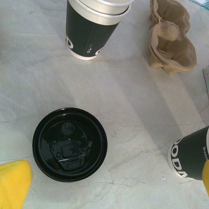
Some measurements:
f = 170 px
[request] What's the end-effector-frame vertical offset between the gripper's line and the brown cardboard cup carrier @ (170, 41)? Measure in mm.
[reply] Up 33 mm.
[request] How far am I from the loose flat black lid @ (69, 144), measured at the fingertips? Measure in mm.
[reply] About 142 mm.
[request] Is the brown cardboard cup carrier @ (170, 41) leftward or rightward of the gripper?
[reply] Right.
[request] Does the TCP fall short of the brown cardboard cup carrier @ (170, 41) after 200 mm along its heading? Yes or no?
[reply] Yes.
